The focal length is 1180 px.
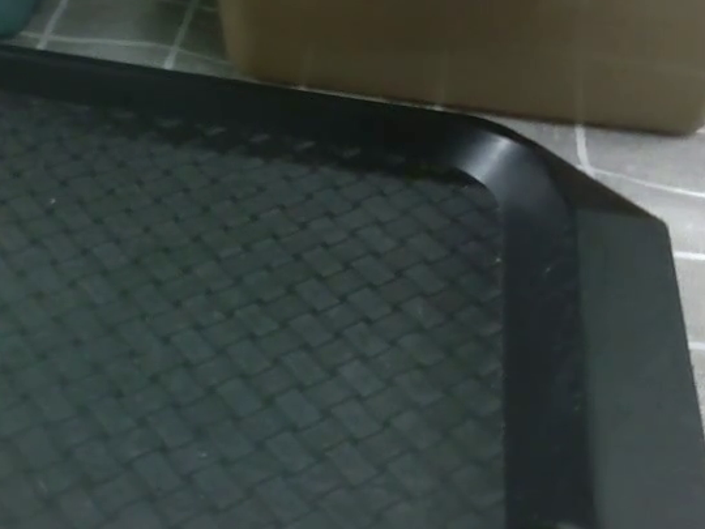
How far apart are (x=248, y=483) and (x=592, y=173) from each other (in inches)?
6.77

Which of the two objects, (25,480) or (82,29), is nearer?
(25,480)

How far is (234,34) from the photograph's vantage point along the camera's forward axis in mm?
378

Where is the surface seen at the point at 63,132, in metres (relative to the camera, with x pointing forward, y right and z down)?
(0.366, -0.091, -0.042)

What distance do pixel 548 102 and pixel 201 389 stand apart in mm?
162

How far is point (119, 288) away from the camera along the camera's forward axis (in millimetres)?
312

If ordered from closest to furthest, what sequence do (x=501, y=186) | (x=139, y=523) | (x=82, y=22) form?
(x=139, y=523) < (x=501, y=186) < (x=82, y=22)

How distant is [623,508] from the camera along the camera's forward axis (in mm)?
247

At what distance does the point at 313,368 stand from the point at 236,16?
13.0cm

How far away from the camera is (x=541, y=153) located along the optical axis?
0.36 metres

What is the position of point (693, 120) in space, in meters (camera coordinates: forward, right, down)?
(0.396, 0.108, -0.046)

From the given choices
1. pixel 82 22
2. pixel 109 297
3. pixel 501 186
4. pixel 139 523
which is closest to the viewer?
pixel 139 523

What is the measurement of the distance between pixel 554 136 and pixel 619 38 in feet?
0.14

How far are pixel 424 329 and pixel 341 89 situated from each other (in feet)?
0.36

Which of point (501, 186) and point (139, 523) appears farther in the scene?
point (501, 186)

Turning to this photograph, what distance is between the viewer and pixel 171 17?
43.4cm

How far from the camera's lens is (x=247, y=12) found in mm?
369

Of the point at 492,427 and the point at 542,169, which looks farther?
the point at 542,169

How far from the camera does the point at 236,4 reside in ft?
1.20

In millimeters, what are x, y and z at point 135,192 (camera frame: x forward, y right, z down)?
(347, -64, -21)

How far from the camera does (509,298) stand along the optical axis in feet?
1.07

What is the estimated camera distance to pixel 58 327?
0.30 meters

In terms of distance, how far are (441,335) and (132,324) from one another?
81mm
